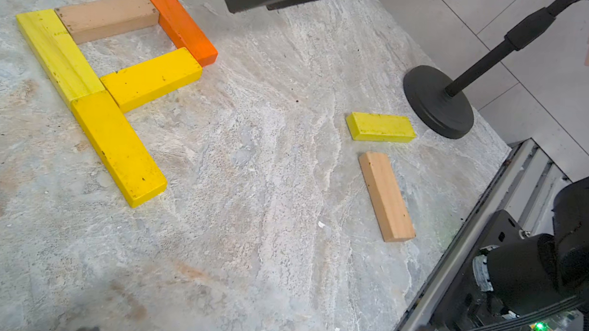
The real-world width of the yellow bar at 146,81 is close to 33 mm.
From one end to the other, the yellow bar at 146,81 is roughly 84 mm.
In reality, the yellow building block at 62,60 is 31 mm wide.
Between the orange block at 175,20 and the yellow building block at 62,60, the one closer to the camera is the yellow building block.
